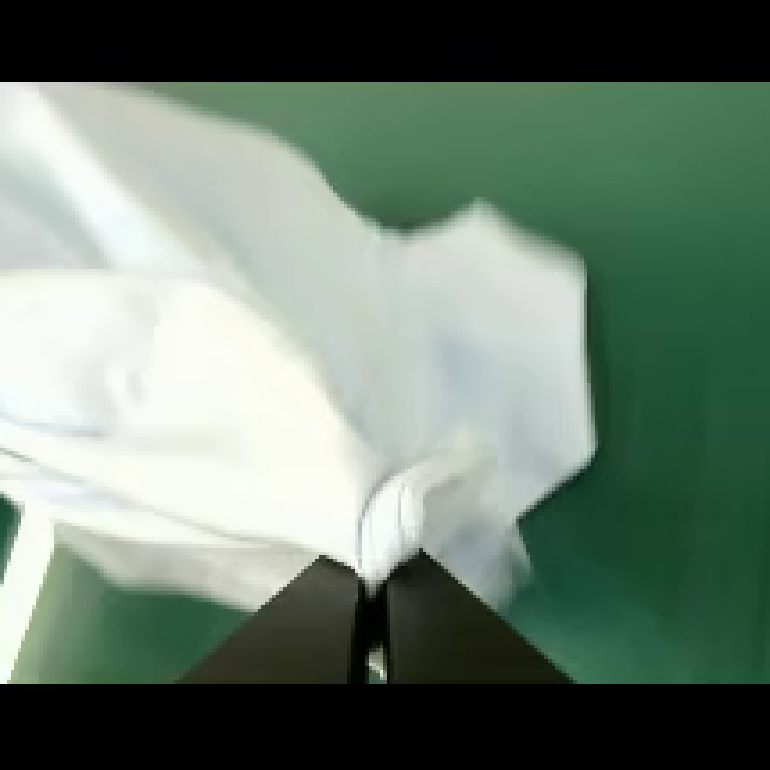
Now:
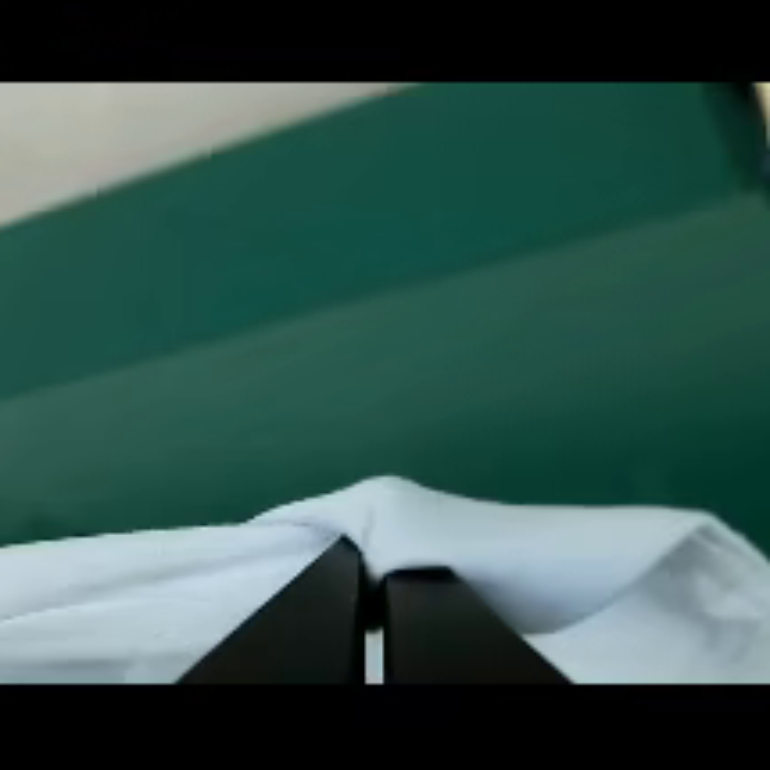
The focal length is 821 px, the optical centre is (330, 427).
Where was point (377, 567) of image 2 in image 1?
moved
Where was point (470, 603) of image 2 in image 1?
on the gripper
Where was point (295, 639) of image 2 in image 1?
on the gripper
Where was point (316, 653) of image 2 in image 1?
on the gripper
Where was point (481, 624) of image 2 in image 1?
on the gripper
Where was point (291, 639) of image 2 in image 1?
on the gripper
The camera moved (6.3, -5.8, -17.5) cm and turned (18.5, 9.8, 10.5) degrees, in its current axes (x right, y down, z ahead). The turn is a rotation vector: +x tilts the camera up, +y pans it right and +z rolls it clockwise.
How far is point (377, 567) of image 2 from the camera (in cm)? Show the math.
In image 1: it moved, so can't triangulate
Estimated depth ≈ 14.8 cm
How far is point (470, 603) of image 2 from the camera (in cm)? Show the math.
In image 1: it moves with the camera, so can't triangulate
Estimated depth ≈ 12.6 cm
